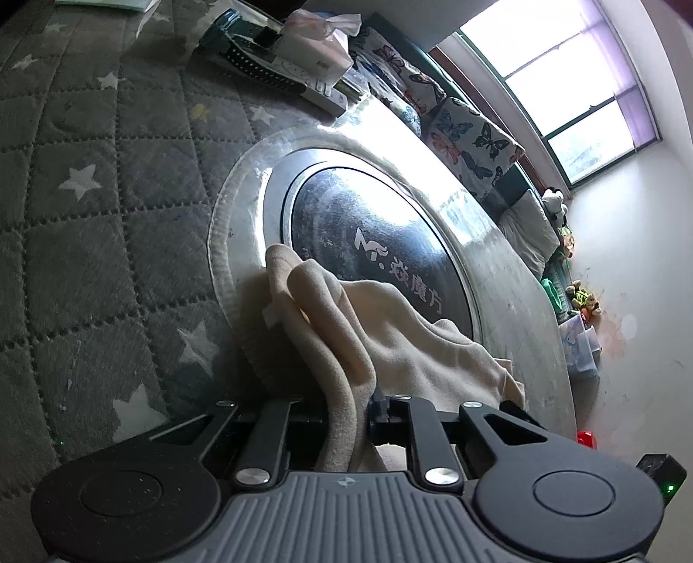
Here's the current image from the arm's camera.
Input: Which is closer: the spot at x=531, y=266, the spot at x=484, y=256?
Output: spot at x=484, y=256
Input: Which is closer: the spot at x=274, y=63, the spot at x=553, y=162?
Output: spot at x=274, y=63
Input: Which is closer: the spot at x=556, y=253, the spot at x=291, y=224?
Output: spot at x=291, y=224
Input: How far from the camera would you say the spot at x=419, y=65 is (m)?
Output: 1.57
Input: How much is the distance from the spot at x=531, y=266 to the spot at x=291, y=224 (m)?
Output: 2.37
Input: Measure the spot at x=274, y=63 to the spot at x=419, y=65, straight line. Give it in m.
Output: 1.75
